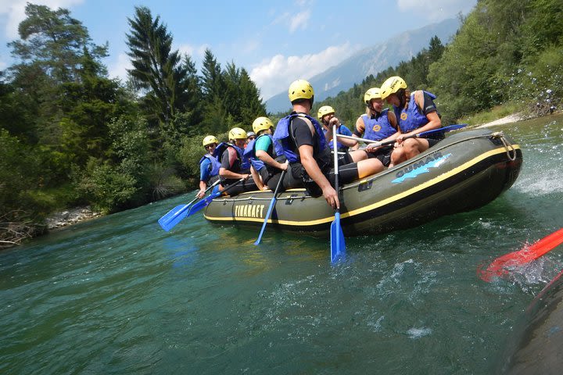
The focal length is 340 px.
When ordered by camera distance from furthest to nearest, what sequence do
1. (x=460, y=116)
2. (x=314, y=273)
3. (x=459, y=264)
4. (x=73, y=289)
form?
1. (x=460, y=116)
2. (x=73, y=289)
3. (x=314, y=273)
4. (x=459, y=264)

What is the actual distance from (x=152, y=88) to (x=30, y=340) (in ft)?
104

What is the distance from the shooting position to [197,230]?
319 inches

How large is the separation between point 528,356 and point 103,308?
4.36m

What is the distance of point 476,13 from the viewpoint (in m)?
37.1

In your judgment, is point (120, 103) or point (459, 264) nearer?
point (459, 264)

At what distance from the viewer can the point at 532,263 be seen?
263cm

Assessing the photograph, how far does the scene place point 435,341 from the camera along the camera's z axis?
7.00ft

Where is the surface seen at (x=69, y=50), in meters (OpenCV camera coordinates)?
(-18.20, -11.81, 29.09)

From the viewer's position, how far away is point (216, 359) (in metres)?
2.55

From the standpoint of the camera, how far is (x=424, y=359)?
2014 mm

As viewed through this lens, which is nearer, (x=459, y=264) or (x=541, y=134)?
(x=459, y=264)

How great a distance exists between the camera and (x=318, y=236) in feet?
16.0

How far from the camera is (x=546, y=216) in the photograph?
3.79 metres

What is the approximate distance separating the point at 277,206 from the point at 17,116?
72.9 feet

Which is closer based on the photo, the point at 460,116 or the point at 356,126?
the point at 356,126

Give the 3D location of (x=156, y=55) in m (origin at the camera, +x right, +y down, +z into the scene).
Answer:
(-11.68, -12.42, 31.67)

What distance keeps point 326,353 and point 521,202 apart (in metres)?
3.80

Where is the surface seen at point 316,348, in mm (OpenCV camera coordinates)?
(247, 1142, 2402)

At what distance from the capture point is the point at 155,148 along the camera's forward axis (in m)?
30.5

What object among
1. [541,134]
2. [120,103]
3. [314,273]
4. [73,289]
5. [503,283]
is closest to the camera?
[503,283]

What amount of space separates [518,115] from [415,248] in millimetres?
22753

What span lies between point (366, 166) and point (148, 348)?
333 cm
